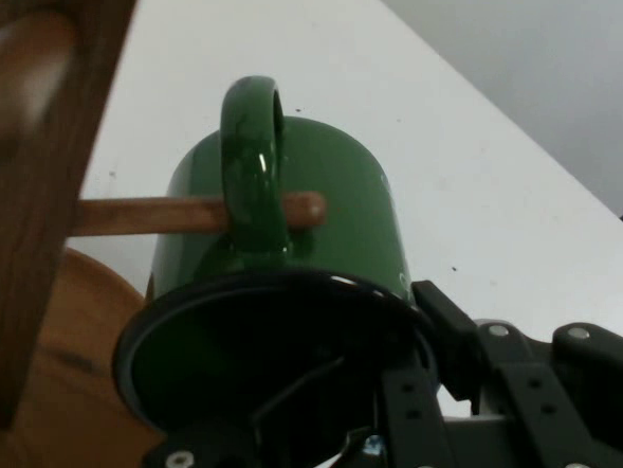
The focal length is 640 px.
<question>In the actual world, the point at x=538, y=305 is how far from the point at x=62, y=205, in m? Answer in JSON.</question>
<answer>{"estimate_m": 0.349}</answer>
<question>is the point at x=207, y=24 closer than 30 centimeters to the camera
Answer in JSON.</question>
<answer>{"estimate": false}</answer>
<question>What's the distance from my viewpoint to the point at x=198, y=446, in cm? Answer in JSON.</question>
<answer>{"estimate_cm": 11.3}</answer>
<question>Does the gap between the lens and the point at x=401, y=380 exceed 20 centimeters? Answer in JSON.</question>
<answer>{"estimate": false}</answer>
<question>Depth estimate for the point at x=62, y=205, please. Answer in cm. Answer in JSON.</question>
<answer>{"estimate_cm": 15.3}</answer>
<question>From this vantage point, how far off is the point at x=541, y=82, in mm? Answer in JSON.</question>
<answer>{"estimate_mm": 809}</answer>
